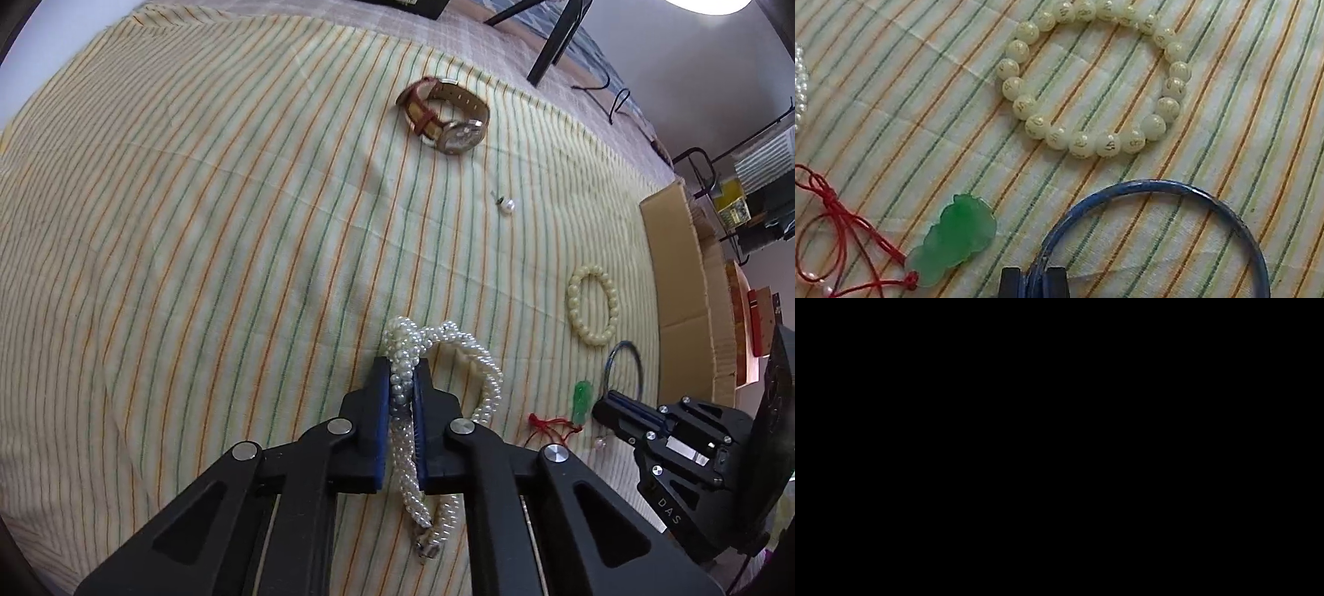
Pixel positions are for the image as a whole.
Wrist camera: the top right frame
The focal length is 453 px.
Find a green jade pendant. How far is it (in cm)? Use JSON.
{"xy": [954, 238], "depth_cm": 12.9}
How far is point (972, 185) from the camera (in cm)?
13.6
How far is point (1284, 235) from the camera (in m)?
0.121
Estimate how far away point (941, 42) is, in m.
0.154
